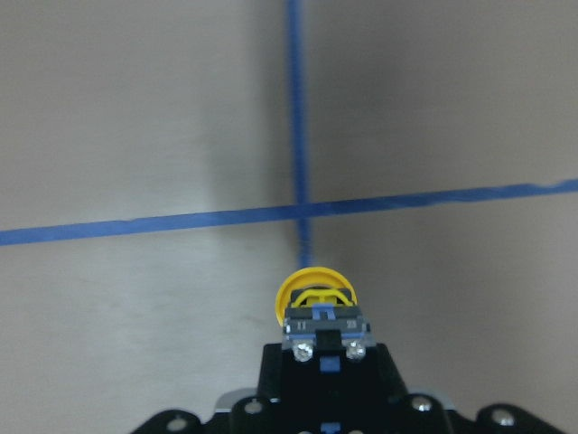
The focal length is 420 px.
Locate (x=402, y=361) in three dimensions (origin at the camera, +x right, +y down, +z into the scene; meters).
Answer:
(0.087, 0.119, 0.348)

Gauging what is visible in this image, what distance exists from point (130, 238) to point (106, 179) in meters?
0.044

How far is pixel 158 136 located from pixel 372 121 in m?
0.154

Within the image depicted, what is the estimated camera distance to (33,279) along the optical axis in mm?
292

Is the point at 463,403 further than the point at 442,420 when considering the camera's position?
Yes

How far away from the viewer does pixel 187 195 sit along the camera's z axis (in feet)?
0.985

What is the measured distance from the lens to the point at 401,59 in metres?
0.309

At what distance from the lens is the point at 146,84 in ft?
0.932

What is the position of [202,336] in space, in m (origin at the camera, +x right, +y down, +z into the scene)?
(-0.071, 0.090, 0.318)

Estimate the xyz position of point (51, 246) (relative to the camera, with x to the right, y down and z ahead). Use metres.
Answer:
(-0.169, 0.020, 0.290)

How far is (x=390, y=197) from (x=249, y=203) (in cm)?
10.7

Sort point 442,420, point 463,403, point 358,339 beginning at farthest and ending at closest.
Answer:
point 463,403, point 358,339, point 442,420

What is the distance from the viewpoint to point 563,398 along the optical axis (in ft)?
1.244

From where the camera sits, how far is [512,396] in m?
0.370

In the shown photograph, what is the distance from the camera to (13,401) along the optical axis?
302 millimetres

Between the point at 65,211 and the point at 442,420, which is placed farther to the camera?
the point at 65,211

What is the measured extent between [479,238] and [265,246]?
0.559ft

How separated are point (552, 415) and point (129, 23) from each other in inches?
18.51

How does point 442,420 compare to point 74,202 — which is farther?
point 74,202

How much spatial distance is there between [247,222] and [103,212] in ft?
0.326

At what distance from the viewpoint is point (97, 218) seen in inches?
11.52

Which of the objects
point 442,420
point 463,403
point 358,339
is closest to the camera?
point 442,420

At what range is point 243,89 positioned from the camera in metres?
0.294
